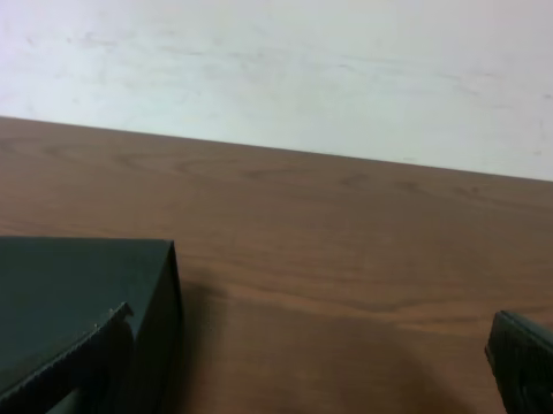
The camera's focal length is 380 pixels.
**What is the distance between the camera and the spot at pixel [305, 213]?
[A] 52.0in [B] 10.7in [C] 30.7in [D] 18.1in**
[D] 18.1in

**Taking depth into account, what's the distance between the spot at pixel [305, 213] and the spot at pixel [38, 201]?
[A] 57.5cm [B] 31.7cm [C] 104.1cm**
[B] 31.7cm

